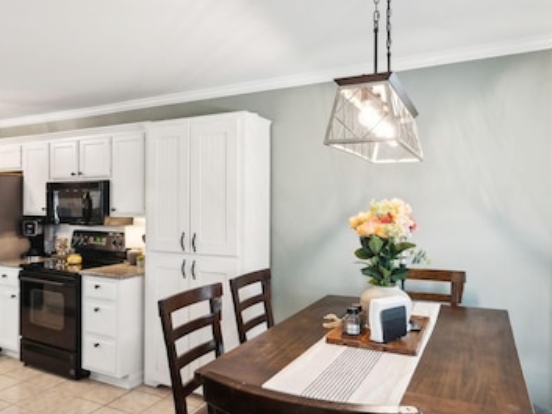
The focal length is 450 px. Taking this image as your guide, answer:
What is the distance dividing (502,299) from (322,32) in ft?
6.35

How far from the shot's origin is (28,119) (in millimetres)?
4796

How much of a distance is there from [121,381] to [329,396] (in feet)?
8.87

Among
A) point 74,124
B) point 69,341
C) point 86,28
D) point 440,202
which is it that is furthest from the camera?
point 74,124

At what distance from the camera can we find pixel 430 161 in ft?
9.97

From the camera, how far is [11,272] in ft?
13.1

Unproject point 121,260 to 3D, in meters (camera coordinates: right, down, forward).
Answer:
(-1.45, 0.50, 4.09)

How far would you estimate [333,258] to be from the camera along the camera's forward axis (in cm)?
330

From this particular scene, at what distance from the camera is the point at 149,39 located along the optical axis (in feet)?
8.84

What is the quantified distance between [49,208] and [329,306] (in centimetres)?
303

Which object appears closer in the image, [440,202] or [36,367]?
[440,202]

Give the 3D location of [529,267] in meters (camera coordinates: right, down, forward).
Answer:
(1.49, 0.37, 2.79)

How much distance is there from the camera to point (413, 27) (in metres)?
2.60

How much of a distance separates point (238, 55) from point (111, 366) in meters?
2.54

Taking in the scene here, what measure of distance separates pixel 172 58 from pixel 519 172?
2308mm

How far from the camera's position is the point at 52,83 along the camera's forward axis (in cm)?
357

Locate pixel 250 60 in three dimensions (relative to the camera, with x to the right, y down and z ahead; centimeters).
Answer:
(-18, -100, 308)

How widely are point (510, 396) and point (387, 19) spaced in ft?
5.63

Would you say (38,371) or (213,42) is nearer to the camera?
(213,42)

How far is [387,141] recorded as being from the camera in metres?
1.91

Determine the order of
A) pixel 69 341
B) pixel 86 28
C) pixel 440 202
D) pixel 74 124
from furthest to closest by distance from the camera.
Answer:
1. pixel 74 124
2. pixel 69 341
3. pixel 440 202
4. pixel 86 28

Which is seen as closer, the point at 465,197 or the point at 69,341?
the point at 465,197

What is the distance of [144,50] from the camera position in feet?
9.41
